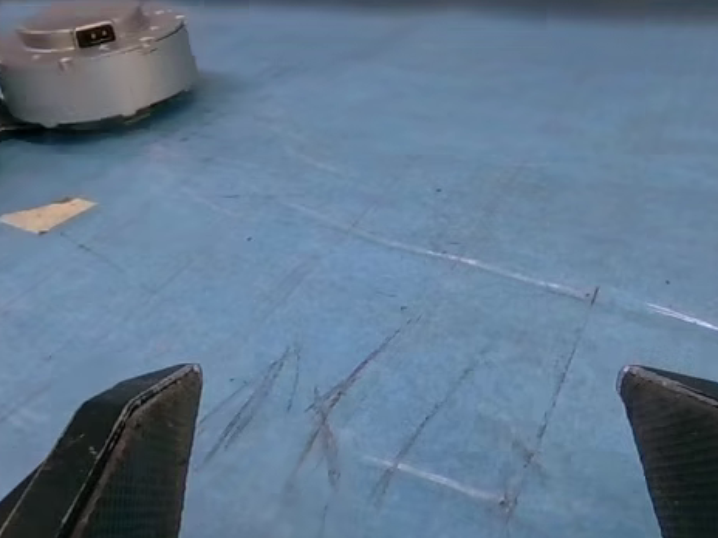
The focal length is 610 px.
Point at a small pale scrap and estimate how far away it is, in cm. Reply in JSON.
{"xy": [36, 220], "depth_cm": 22.4}
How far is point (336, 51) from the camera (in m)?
0.333
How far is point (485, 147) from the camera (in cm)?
23.2
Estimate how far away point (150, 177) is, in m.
0.240
